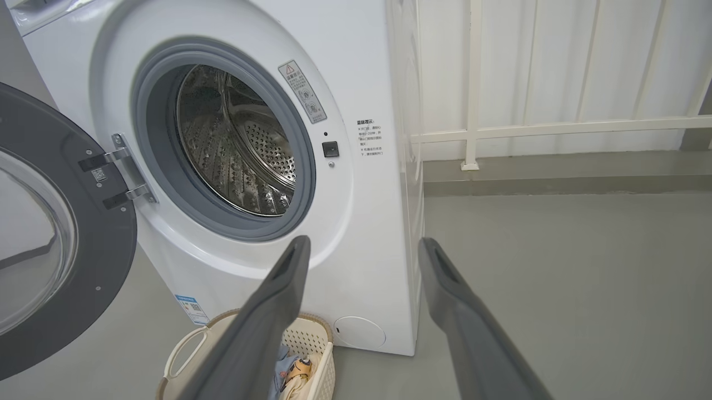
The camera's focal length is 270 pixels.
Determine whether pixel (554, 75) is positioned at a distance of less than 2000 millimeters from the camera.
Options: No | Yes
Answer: Yes
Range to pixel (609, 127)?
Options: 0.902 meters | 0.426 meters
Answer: 0.902 meters
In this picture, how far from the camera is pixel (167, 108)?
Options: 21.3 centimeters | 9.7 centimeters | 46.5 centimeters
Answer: 46.5 centimeters
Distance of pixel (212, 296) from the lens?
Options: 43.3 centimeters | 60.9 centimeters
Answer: 60.9 centimeters
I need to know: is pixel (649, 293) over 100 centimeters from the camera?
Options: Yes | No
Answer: No
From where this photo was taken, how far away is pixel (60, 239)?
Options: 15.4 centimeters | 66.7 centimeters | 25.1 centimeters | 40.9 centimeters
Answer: 40.9 centimeters
